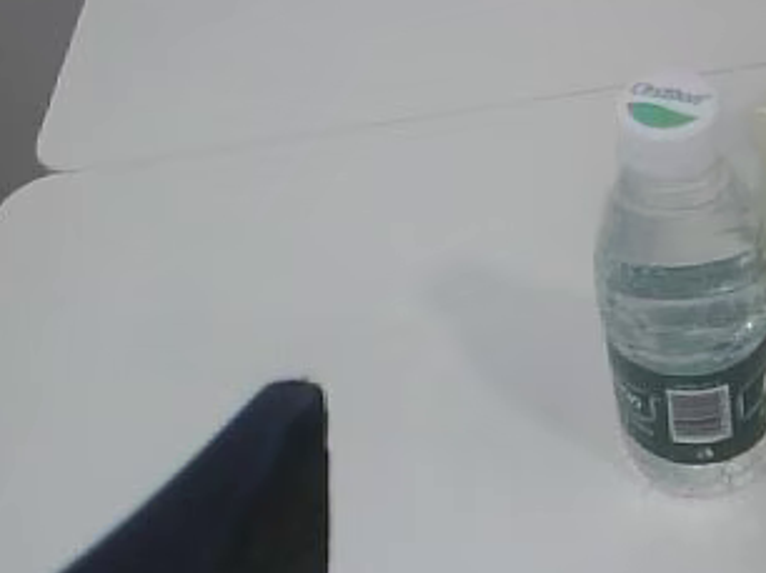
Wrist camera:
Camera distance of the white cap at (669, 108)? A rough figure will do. 35 cm
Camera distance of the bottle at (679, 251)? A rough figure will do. 38 cm
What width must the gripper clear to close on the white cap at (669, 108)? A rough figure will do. 3 cm
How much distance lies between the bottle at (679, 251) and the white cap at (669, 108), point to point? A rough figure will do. 5 cm
